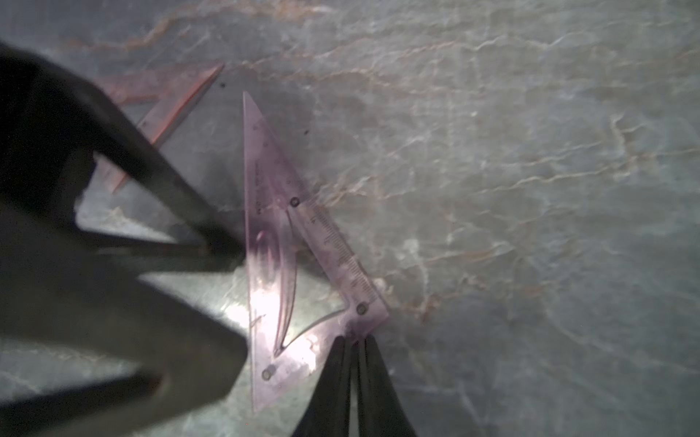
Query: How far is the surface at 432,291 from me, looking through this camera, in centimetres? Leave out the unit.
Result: 9.8
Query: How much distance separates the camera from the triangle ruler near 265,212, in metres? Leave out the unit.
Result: 0.114
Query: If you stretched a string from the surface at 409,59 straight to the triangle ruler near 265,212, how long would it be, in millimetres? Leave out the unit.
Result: 92
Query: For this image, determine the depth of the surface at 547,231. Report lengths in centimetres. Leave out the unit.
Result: 9.4
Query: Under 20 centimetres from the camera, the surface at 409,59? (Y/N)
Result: Y
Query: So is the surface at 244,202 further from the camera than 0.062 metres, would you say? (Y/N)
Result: Y
